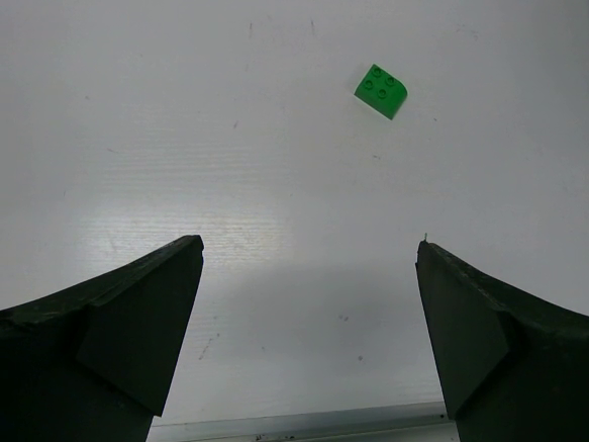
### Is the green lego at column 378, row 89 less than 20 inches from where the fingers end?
yep

